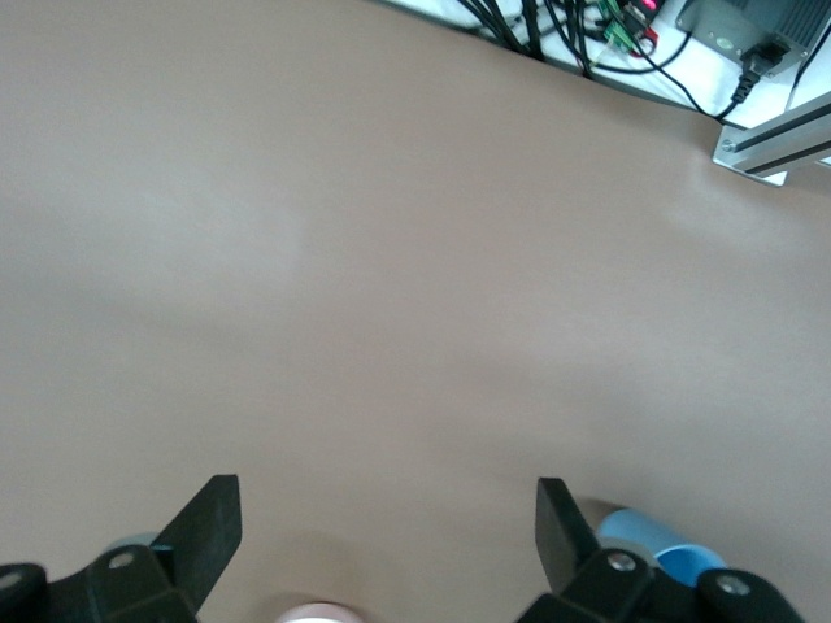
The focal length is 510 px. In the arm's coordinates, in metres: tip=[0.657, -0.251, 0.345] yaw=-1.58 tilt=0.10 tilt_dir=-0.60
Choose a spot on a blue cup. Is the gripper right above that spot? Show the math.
Blue cup: at (684, 558)
Spot straight below the gripper: (391, 377)
Error right in the picture ≈ 0.254 m
Error up in the picture ≈ -0.158 m
Picture right, in the arm's axes = (cos(yaw), sin(yaw)) = (cos(-1.58), sin(-1.58)) = (-0.009, -1.000)
Picture up, in the arm's axes = (-sin(yaw), cos(yaw)) = (1.000, -0.009)
Move = error right × picture right + error up × picture up = 0.254 × (-0.009, -1.000) + (-0.158) × (1.000, -0.009) = (-0.160, -0.253) m
Goal = tip + move = (0.657, -0.251) + (-0.160, -0.253) = (0.497, -0.504) m
Distance to move = √((-0.160)² + (-0.253)²) = 0.299 m
Lined up (within 0.02 m)? 0.299 ≥ 0.02, so no
